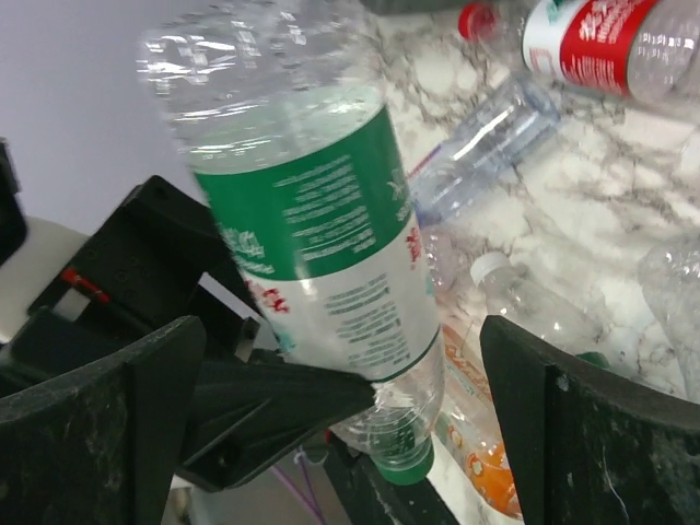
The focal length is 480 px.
The straight-line distance between the surface at column 162, row 41 and the surface at column 557, row 93 is 351 millimeters.
The surface at column 216, row 34 lies at a distance from the surface at column 162, row 170 of about 598 millimeters.
Seen from the camera, the surface at column 537, row 210 lies at a depth of 385 millimeters.
Going straight from the surface at column 537, row 210 to the surface at column 265, row 415 covers 296 millimeters.
The depth at the surface at column 216, row 34 is 119 millimeters.
